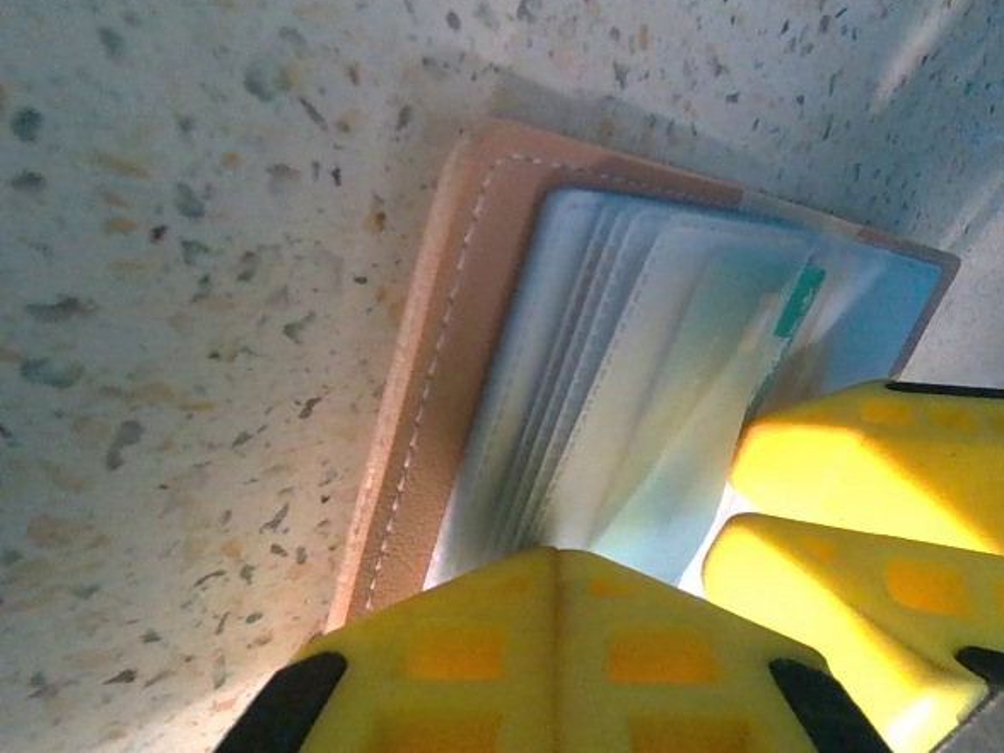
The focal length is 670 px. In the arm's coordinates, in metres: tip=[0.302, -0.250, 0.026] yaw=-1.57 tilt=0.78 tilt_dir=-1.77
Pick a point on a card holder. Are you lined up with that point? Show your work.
Card holder: pixel (429, 378)
Going straight down, the gripper lands at: (484, 522)
Offset right in the picture ≈ -0.009 m
Offset up in the picture ≈ 0.037 m
Picture right, in the arm's axes = (cos(yaw), sin(yaw)) = (cos(-1.57), sin(-1.57)) = (0.001, -1.000)
Picture up, in the arm's axes = (-sin(yaw), cos(yaw)) = (1.000, 0.001)
Move = offset right · picture right + offset up · picture up = -0.009 · (0.001, -1.000) + 0.037 · (1.000, 0.001) = (0.037, 0.009) m
Target = tip + move = (0.302, -0.250) + (0.037, 0.009) = (0.339, -0.241) m
Distance to move = √(0.037² + 0.009²) = 0.038 m
Lined up (within 0.02 m)? 0.038 ≥ 0.02, so no
